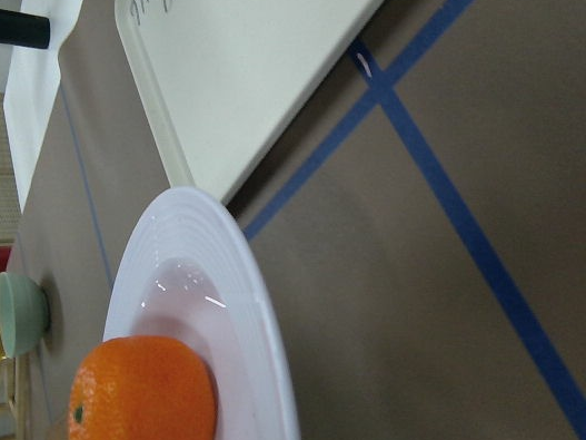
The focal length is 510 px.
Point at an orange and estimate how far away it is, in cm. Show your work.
Location: (142, 399)
Opposite edges: (69, 409), (216, 409)
Span in pixels = 216 - 69 = 147 px
Real span: about 6.0 cm
Distance = focal length * real span / span in pixels = 510 * 6.0 / 147 = 20.8 cm
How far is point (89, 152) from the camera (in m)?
0.62
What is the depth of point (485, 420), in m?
0.21
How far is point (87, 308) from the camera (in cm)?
65.0
